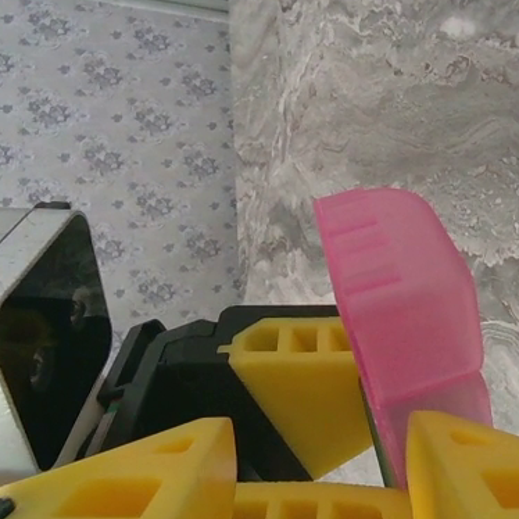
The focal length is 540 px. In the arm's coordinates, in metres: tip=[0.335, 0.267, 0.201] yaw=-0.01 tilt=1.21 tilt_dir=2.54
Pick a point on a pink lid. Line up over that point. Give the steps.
Pink lid: pixel (404, 289)
Going straight down, the gripper lands at: (384, 431)
Offset right in the image ≈ 0.013 m
Offset up in the image ≈ 0.025 m
Image right, in the arm's axes = (cos(yaw), sin(yaw)) = (cos(-0.01), sin(-0.01)) = (1.000, -0.010)
Image up, in the arm's axes = (-sin(yaw), cos(yaw)) = (0.010, 1.000)
Move = offset right × image right + offset up × image up = 0.013 × (1.000, -0.010) + 0.025 × (0.010, 1.000) = (0.013, 0.025) m
Goal = tip + move = (0.335, 0.267) + (0.013, 0.025) = (0.348, 0.292) m
Distance to move = √(0.013² + 0.025²) = 0.028 m
Lined up before the move (within 0.02 m)? 0.028 ≥ 0.02, so no
